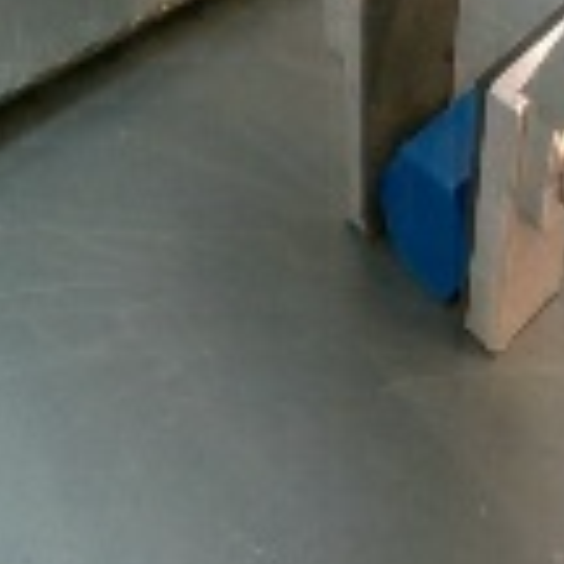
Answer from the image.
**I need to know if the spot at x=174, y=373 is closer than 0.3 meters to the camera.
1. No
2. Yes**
2. Yes

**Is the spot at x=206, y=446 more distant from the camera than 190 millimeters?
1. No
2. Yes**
1. No

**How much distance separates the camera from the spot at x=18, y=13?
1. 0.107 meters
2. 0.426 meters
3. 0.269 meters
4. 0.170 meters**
4. 0.170 meters

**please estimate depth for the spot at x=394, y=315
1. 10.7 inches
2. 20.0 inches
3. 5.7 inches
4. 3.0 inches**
3. 5.7 inches

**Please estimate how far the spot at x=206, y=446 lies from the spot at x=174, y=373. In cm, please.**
1.3 centimeters

